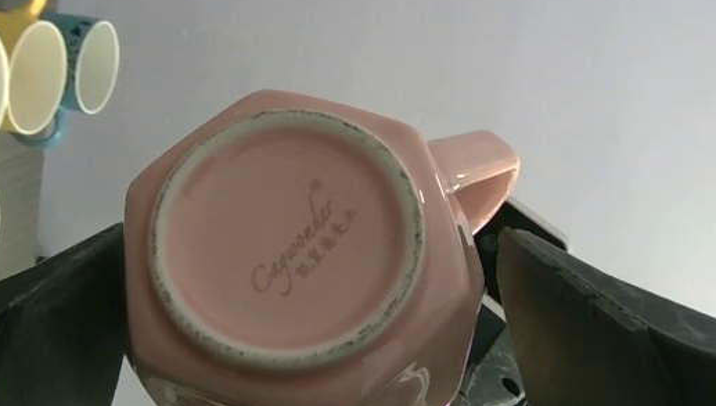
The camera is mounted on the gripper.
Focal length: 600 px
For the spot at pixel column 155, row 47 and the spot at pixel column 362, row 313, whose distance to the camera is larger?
spot at pixel column 155, row 47

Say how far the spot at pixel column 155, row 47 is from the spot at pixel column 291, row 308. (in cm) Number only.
62.7

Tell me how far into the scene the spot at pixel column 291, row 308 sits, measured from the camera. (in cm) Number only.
9.9

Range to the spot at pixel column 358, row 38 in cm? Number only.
65.6

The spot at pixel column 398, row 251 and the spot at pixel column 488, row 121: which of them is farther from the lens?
spot at pixel column 488, row 121

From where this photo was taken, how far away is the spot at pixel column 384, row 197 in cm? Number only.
10.6

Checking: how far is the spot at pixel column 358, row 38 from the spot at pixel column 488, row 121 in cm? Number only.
17.6

